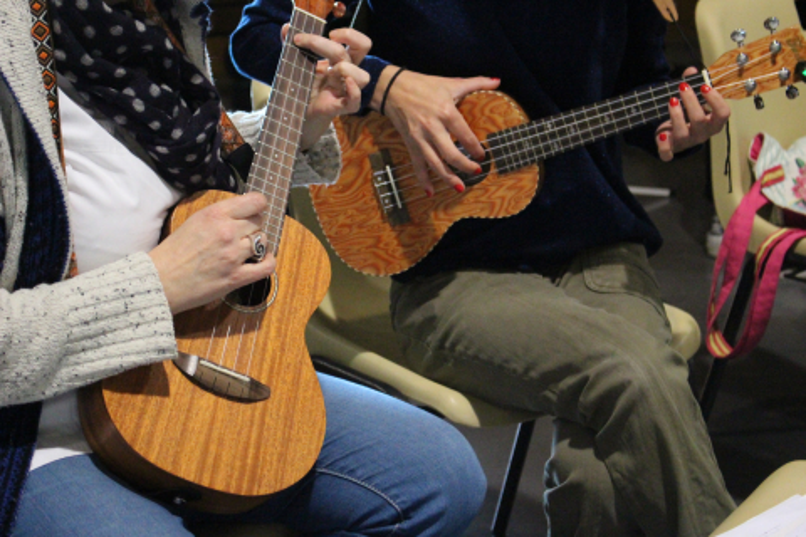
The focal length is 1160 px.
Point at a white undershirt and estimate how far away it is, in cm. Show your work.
Location: (101, 237)
Edges: (64, 455), (115, 140)
Size in the image = sqrt((115 - 64)^2 + (455 - 140)^2) = 319 px
True size ≈ 28.2 cm
Depth = focal length * true size / size in the image = 1160 * 28.2 / 319 = 102.5 cm
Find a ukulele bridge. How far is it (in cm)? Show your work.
Location: (222, 380)
Edges: (173, 359), (267, 398)
Size in the image = sqrt((267 - 173)^2 + (398 - 359)^2) = 102 px
True size ≈ 9.1 cm
Depth = focal length * true size / size in the image = 1160 * 9.1 / 102 = 103.5 cm
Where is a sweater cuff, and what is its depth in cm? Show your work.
Location: (116, 319)
Edges: (79, 385), (150, 257)
Size in the image = sqrt((150 - 79)^2 + (385 - 257)^2) = 146 px
True size ≈ 12.2 cm
Depth = focal length * true size / size in the image = 1160 * 12.2 / 146 = 96.9 cm
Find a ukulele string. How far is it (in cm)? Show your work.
Location: (576, 121)
Edges: (382, 195), (771, 54)
Size in the image = sqrt((771 - 382)^2 + (195 - 54)^2) = 414 px
True size ≈ 48.7 cm
Depth = focal length * true size / size in the image = 1160 * 48.7 / 414 = 136.5 cm
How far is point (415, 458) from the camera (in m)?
1.146
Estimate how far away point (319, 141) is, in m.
1.273
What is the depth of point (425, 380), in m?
1.330
